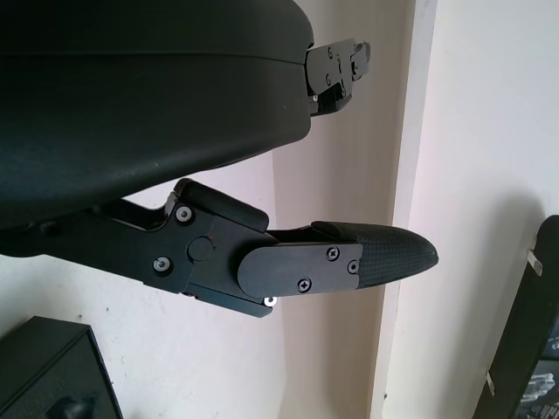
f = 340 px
So how far away from us is pixel 292,260 in this picture? Answer: 9.1 centimeters
What's the range from the camera to pixel 284,253? Answer: 8.9 centimeters
If I drew a straight line from pixel 284,253 to pixel 238,255, how long would it be? Answer: 1.2 centimeters
Estimate the distance from the camera to pixel 238,255. Answer: 8.6 centimeters
